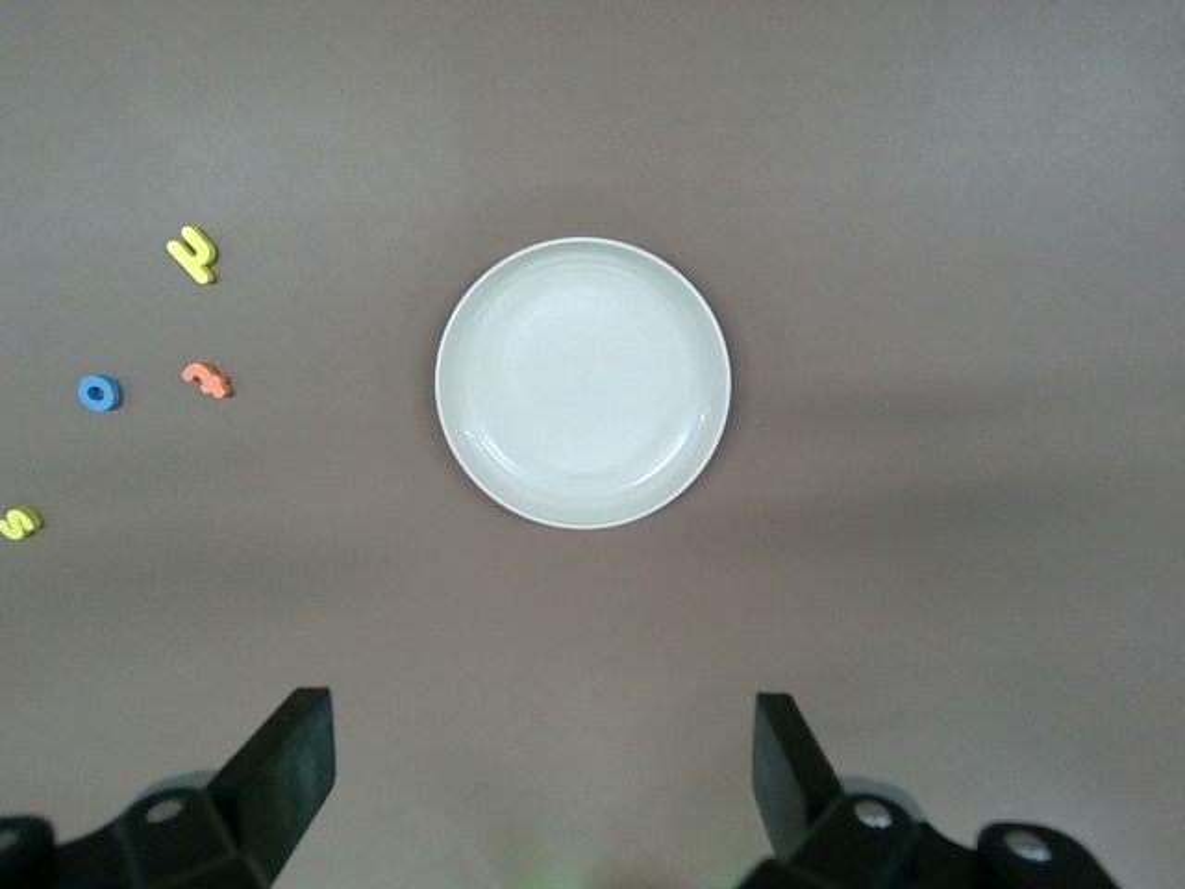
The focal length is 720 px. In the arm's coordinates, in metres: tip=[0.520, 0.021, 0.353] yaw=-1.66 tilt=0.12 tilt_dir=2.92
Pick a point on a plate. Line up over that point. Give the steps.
Plate: at (586, 380)
Going straight down, the gripper lands at: (584, 416)
Gap right in the image ≈ 0.002 m
Gap up in the image ≈ 0.025 m
Image right, in the arm's axes = (cos(yaw), sin(yaw)) = (cos(-1.66), sin(-1.66)) = (-0.089, -0.996)
Image up, in the arm's axes = (-sin(yaw), cos(yaw)) = (0.996, -0.089)
Move = gap right × image right + gap up × image up = 0.002 × (-0.089, -0.996) + 0.025 × (0.996, -0.089) = (0.025, -0.004) m
Goal = tip + move = (0.520, 0.021) + (0.025, -0.004) = (0.545, 0.017) m
Length of the move = √(0.025² + (-0.004)²) = 0.025 m
Lined up to begin with (within 0.02 m)? 0.025 ≥ 0.02, so no
